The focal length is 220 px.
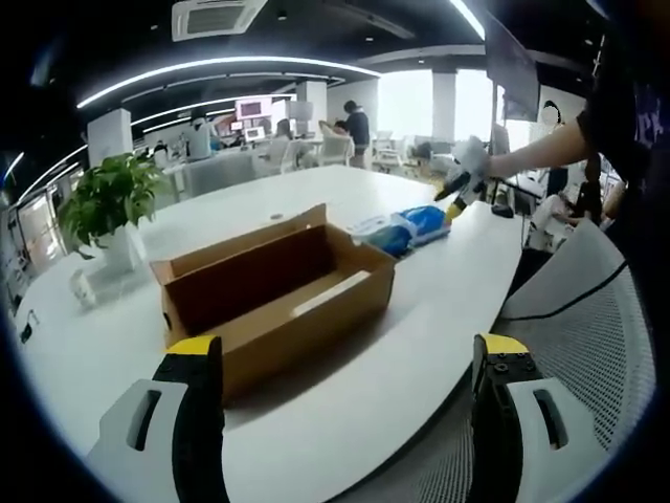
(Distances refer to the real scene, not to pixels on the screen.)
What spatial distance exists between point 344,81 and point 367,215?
6.861 metres

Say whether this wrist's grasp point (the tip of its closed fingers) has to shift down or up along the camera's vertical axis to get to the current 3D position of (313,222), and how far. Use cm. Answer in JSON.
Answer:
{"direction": "up", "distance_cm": 9.1}

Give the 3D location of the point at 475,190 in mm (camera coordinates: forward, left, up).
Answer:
(412, -285, 115)

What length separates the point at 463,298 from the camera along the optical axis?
0.333m

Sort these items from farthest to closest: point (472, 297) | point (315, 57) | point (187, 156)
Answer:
point (315, 57), point (187, 156), point (472, 297)

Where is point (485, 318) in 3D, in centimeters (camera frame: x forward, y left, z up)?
(28.9, -22.6, -12.0)

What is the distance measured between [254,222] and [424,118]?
5.307 meters

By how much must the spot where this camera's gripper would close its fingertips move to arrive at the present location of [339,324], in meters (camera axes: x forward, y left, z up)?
(0.131, 0.003, -0.047)

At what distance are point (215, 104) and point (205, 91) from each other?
530 millimetres

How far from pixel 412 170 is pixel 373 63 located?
9.642 feet

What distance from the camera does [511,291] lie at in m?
0.354

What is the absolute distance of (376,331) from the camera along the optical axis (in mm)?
289

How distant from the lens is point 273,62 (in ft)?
12.028

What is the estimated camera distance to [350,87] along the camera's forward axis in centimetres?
542.4

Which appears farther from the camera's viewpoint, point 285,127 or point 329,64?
point 329,64

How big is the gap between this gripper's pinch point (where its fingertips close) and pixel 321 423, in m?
0.149

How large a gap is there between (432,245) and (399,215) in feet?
0.350

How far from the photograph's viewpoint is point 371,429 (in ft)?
0.552

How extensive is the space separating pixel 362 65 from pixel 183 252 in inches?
237.15

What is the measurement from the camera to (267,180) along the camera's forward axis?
105.9cm

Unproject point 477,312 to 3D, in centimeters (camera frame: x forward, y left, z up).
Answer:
(30.0, -21.7, -11.3)

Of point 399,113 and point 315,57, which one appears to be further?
point 399,113

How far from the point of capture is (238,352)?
168 millimetres

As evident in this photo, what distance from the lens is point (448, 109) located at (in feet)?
13.089

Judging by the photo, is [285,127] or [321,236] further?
[285,127]

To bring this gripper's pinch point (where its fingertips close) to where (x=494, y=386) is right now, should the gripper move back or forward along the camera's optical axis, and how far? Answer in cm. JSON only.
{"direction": "back", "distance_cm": 7.1}

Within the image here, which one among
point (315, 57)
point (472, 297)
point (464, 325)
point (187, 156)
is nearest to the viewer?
point (464, 325)
